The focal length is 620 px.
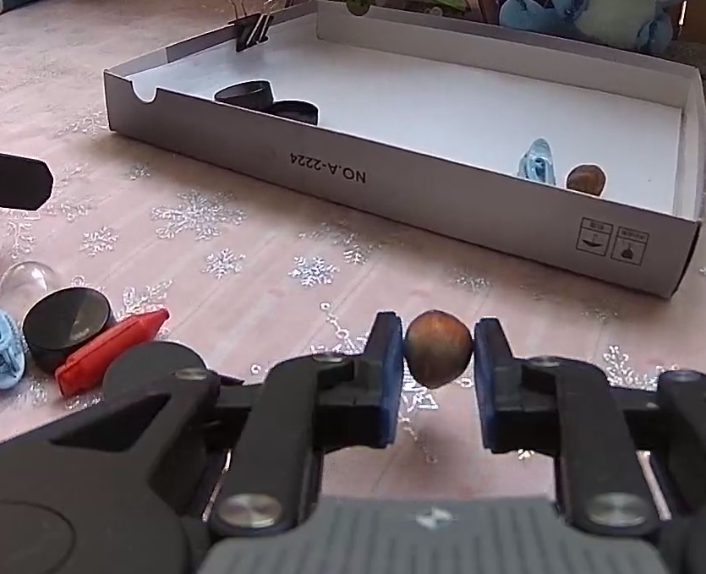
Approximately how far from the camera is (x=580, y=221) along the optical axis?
0.221m

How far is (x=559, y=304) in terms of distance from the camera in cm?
22.3

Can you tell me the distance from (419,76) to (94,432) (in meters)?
0.375

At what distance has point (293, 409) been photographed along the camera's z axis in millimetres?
84

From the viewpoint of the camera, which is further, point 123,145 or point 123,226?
point 123,145

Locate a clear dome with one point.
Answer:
[22,283]

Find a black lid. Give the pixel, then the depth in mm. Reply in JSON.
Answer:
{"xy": [70, 321], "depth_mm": 196}

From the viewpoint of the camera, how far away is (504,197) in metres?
0.231

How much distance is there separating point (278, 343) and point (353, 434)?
11.4 cm

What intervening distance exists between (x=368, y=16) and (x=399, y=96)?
0.384ft

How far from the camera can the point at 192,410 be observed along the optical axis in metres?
0.085

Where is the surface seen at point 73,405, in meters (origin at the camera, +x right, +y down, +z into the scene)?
(-0.087, 0.039, 0.181)

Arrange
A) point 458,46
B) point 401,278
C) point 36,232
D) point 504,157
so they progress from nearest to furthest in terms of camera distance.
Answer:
point 401,278 < point 36,232 < point 504,157 < point 458,46

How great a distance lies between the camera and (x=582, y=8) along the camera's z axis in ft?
1.275

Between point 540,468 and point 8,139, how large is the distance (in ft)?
1.069

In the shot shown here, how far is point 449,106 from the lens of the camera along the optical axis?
0.367m

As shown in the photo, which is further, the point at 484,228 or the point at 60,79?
the point at 60,79

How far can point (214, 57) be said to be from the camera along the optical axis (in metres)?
0.383

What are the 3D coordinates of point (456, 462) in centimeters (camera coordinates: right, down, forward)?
(2.8, 5.0, 17.1)
